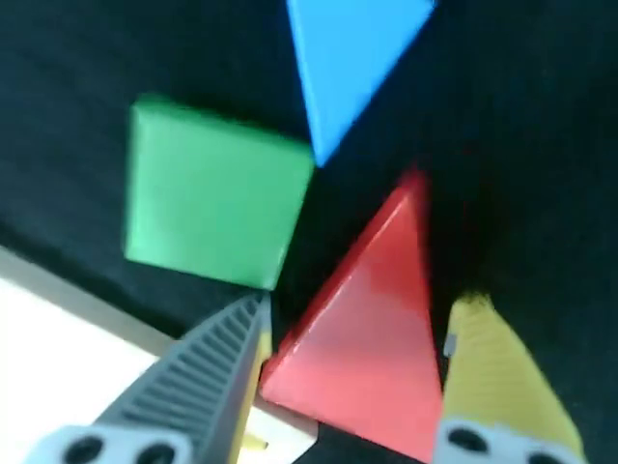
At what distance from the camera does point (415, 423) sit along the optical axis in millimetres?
129

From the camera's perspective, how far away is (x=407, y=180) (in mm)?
92

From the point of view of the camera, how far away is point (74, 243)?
0.332 ft

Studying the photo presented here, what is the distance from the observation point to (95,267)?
105 mm

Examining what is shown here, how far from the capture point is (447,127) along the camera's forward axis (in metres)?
0.086

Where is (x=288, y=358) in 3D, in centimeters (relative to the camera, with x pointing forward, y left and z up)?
(11.5, 0.3, -3.4)

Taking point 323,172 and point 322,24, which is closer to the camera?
point 322,24

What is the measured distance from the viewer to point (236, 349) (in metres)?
0.098

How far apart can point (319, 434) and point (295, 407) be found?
0.019 meters

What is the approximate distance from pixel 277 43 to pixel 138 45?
0.025m

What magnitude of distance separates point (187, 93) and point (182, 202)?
0.021m

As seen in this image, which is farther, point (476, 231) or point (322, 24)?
point (476, 231)

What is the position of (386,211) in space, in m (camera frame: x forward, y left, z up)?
(0.094, -0.019, 0.003)

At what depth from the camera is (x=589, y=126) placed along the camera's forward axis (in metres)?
0.086

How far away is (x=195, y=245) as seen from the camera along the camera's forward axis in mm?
91

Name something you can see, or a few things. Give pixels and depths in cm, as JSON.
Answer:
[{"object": "red triangle", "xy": [367, 367], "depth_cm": 11.7}, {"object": "green square", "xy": [217, 198], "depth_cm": 8.5}, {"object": "blue triangle", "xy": [352, 58], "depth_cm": 7.0}]

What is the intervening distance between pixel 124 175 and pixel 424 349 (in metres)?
0.084

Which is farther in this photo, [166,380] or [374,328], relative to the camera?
[374,328]
